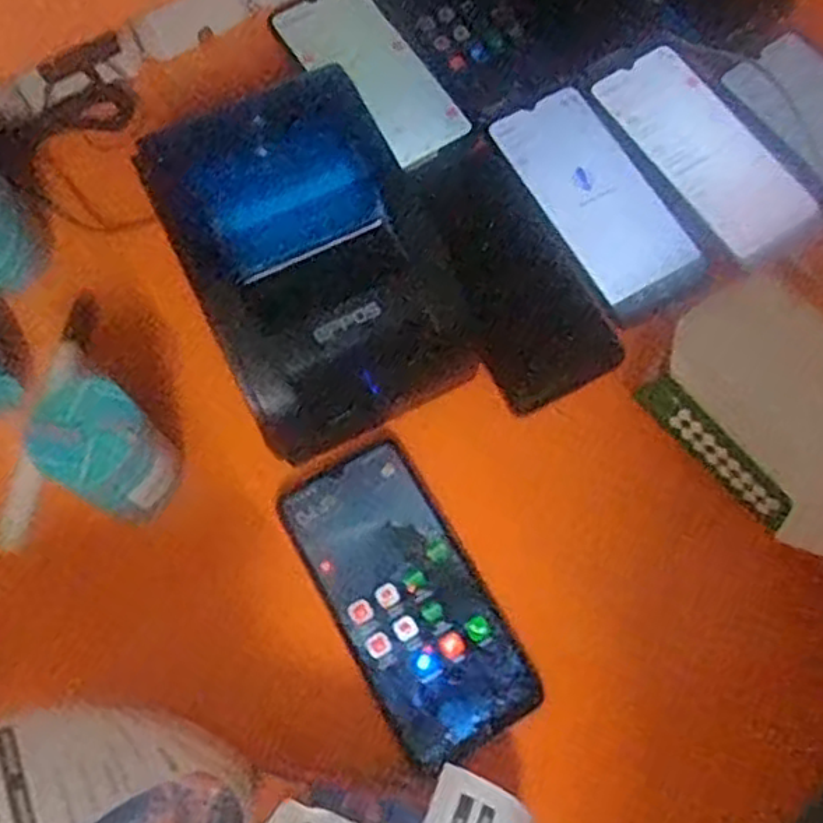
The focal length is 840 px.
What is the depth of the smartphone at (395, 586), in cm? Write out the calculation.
Edge pixels: (326, 467), (488, 741)
Physical span across the view ≈ 16.3 cm
Span in the image = √((488 − 326)² + (741 − 467)²) = 318 px
Distance from the camera = focal length × physical span ÷ span in the image = 840 × 16.3 ÷ 318 = 43.1 cm
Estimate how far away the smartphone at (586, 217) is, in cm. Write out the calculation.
Edge pixels: (534, 104), (670, 299)
Physical span across the view ≈ 14.5 cm
Span in the image = √((670 − 534)² + (299 − 104)²) = 238 px
Distance from the camera = focal length × physical span ÷ span in the image = 840 × 14.5 ÷ 238 = 51.2 cm
